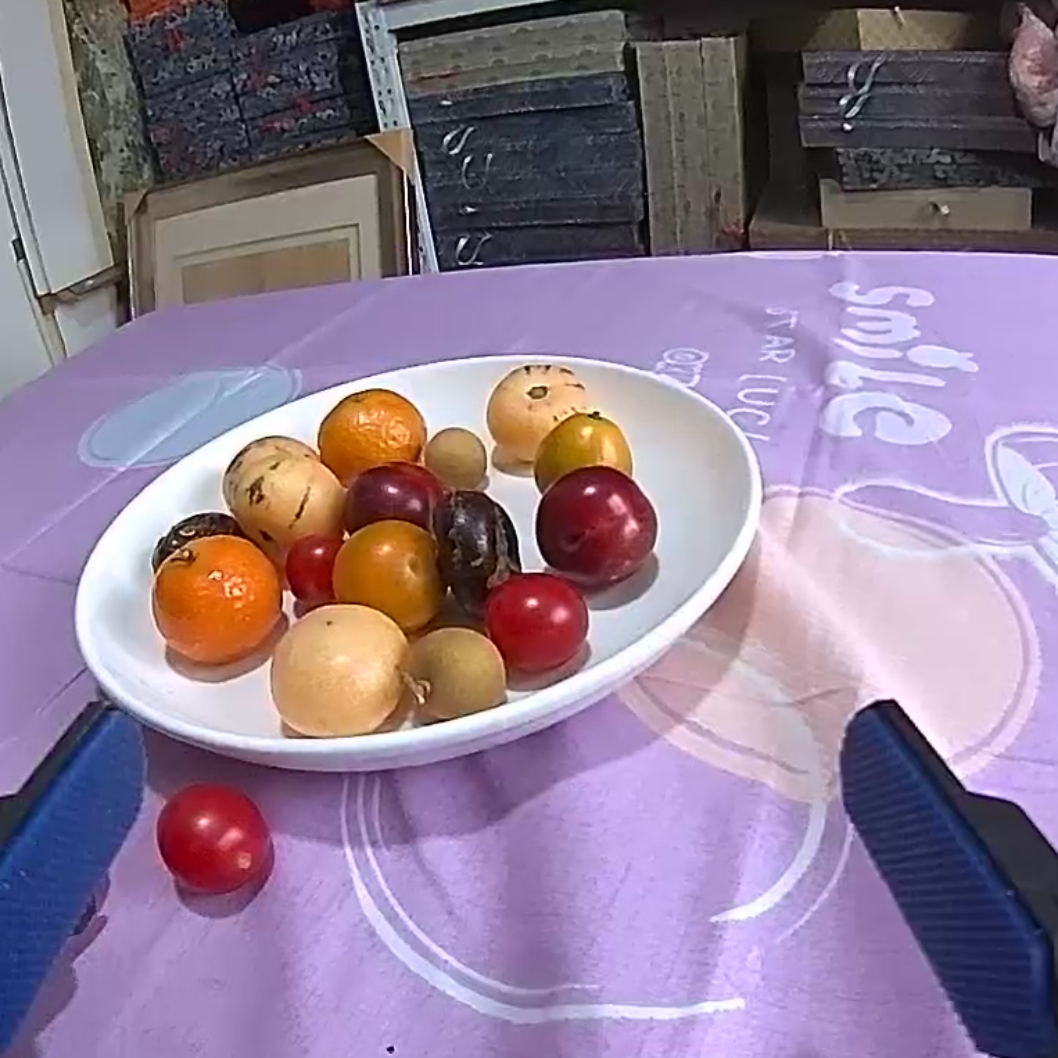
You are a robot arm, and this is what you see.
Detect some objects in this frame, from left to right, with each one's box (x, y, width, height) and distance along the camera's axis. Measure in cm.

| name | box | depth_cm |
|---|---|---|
| white oval plate | [75, 356, 686, 415] | 31.5 |
| wooden picture frame | [126, 136, 283, 179] | 141.7 |
| red cherry tomato | [157, 783, 116, 110] | 19.9 |
| beige round fruit | [223, 437, 122, 127] | 30.5 |
| beige round fruit | [269, 603, 139, 135] | 23.3 |
| red cherry tomato | [284, 532, 57, 78] | 29.6 |
| red cherry tomato | [345, 462, 101, 70] | 30.8 |
| beige round fruit | [405, 627, 103, 94] | 23.1 |
| beige round fruit | [423, 427, 65, 64] | 35.6 |
| blue patterned box | [434, 222, 214, 48] | 150.4 |
| red cherry tomato | [484, 573, 105, 100] | 24.5 |
| beige round fruit | [485, 363, 107, 102] | 36.7 |
| beige round fruit | [534, 412, 100, 82] | 31.7 |
| red cherry tomato | [535, 466, 122, 123] | 27.3 |

